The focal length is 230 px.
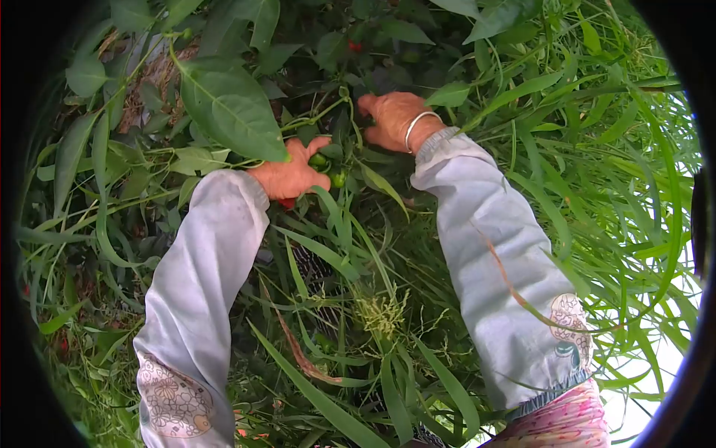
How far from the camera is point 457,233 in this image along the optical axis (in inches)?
8.78

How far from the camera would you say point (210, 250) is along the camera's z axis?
0.546 feet

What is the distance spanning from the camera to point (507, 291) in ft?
0.503

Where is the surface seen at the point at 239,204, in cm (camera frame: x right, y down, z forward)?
(-11.7, -1.9, 19.7)

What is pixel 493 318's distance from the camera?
151mm

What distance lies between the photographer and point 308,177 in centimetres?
24.9

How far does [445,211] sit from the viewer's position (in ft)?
0.744

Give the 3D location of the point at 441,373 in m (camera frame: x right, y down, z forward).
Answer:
(0.055, 0.101, 0.124)

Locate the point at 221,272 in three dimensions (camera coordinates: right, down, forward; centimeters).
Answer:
(-12.9, 4.4, 18.1)

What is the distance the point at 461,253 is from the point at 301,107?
0.348 meters

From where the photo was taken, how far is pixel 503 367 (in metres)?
0.125

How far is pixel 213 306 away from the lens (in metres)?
0.159

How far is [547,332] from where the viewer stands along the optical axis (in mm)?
123
